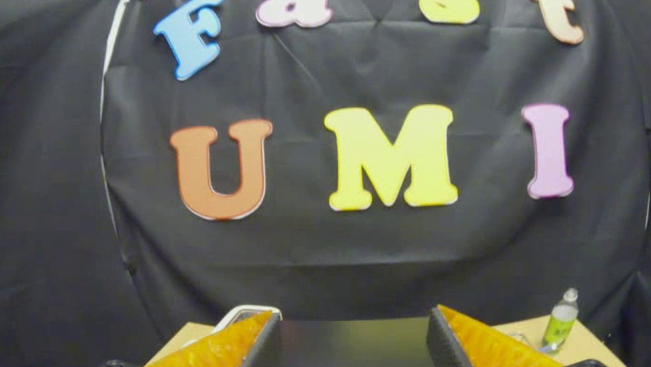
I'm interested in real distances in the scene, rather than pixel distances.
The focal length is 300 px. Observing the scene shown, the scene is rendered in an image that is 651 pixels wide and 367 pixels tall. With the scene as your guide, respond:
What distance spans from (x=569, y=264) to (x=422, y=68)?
0.826 metres

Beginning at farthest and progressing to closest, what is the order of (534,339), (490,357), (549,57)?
1. (549,57)
2. (534,339)
3. (490,357)

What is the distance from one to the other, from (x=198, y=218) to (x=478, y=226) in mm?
787

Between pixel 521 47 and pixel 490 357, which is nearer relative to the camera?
pixel 490 357

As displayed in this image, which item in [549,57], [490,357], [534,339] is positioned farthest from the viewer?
[549,57]

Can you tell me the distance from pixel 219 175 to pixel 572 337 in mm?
1086

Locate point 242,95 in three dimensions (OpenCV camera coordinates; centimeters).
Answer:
(-24.1, -28.7, 80.3)

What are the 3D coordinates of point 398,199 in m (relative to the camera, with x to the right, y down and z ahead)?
(0.191, 0.047, 0.777)

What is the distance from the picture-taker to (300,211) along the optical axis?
80.1 cm

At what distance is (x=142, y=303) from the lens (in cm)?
80.6

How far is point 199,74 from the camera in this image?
2.647 feet

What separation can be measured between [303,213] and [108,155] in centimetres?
67.1

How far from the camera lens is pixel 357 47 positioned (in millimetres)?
751

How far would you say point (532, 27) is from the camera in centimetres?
65.1

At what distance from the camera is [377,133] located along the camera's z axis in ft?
2.545

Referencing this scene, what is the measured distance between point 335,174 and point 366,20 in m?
0.519

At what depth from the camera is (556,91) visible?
2.150ft

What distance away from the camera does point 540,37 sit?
648 millimetres

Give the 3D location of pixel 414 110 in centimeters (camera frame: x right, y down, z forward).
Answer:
(23.1, -22.5, 75.5)

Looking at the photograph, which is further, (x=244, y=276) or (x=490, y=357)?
(x=244, y=276)

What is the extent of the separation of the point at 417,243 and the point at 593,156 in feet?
2.155

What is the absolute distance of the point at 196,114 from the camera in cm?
81.6

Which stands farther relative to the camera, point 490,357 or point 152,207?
point 152,207
